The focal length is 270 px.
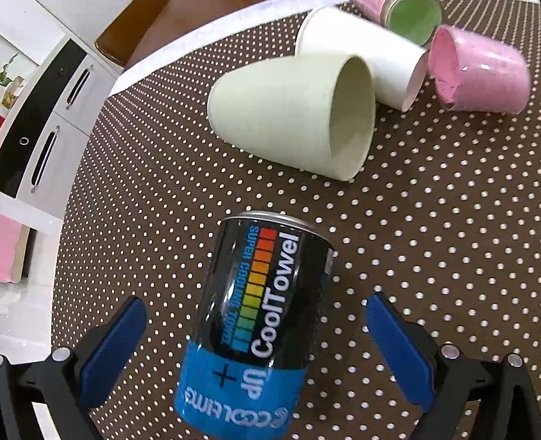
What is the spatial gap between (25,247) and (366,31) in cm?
310.5

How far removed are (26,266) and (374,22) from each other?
322.7cm

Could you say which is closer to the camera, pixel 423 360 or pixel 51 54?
pixel 423 360

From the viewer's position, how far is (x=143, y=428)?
0.171m

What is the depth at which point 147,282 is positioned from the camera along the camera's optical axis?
0.729ft

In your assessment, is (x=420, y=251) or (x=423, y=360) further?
(x=420, y=251)

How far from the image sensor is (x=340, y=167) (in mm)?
171

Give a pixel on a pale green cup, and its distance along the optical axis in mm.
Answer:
(289, 116), 139 mm

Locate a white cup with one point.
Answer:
(360, 51)

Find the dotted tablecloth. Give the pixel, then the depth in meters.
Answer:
[451,235], 0.145 meters

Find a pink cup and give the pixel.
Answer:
(481,72)

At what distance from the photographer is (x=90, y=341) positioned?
0.230ft

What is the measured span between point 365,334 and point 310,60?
0.164 metres

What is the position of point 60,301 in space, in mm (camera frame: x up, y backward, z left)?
(-111, -270, 281)

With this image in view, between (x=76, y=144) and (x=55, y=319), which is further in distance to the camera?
(x=76, y=144)

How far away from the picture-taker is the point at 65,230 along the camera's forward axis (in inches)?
12.29

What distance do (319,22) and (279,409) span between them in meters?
0.244

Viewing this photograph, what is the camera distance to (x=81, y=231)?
0.292 metres

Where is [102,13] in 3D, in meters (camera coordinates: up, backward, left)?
(1.017, -0.826, 0.799)

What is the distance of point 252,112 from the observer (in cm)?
15.6

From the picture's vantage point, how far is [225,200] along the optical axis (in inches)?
8.60
